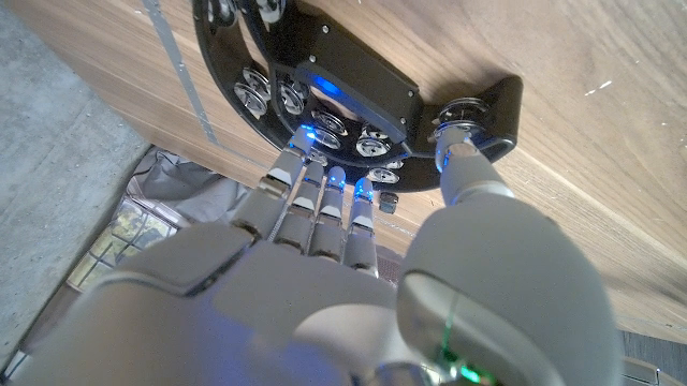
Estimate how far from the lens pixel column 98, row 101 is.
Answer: About 0.470 m
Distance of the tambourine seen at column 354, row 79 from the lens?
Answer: About 0.165 m
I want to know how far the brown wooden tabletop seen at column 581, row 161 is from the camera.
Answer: About 0.204 m
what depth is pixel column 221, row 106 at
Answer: About 0.332 m
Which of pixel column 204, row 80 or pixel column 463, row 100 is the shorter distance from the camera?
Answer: Pixel column 463, row 100
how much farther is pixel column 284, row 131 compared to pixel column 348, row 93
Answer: About 0.105 m
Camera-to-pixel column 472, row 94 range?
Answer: About 0.181 m
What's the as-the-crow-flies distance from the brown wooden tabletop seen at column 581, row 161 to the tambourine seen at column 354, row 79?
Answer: About 0.204 m
